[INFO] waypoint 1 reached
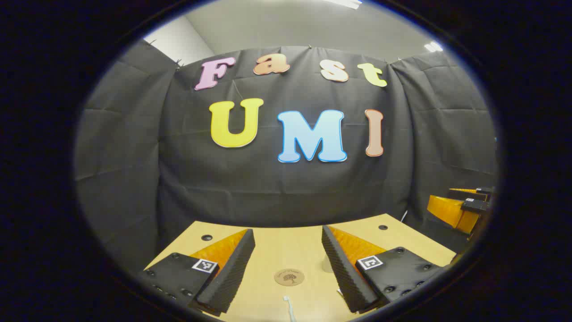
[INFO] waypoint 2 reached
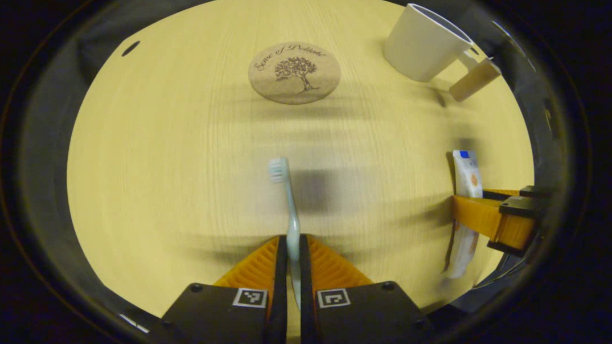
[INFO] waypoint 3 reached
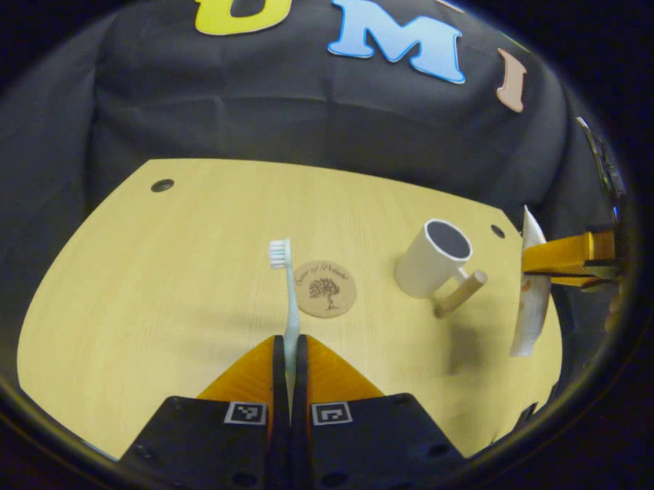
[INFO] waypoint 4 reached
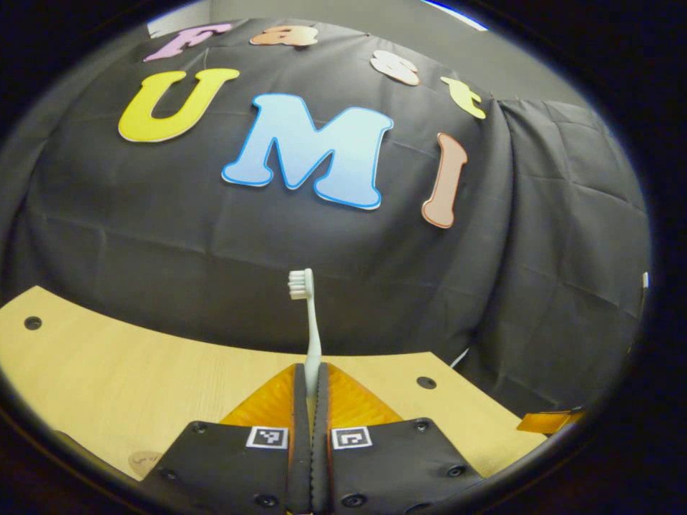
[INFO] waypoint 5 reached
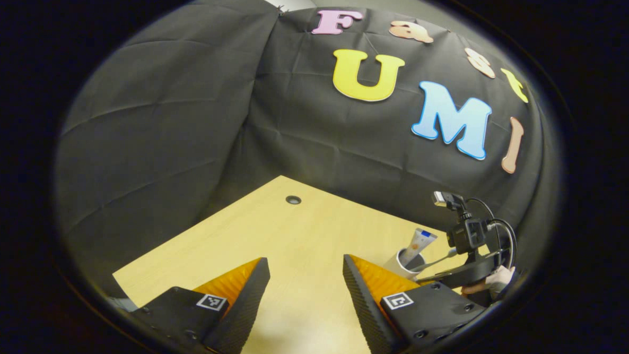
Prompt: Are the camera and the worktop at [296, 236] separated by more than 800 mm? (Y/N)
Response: N

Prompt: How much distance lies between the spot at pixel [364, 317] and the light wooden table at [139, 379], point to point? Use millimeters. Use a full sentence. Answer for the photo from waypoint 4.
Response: The estimated distance from the light wooden table at [139, 379] to the spot at pixel [364, 317] is 587 mm.

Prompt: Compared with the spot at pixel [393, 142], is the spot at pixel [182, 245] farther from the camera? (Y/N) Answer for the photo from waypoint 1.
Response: N

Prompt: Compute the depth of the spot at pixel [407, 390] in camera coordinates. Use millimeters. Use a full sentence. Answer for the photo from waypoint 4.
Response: The z-distance from the camera to the spot at pixel [407, 390] is 383 mm.

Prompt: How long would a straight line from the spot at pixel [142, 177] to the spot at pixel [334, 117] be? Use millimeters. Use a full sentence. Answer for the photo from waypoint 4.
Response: Measured in 3D, the distance from the spot at pixel [142, 177] to the spot at pixel [334, 117] is 548 mm.

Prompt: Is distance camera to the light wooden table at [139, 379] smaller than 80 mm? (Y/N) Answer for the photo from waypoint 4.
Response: N

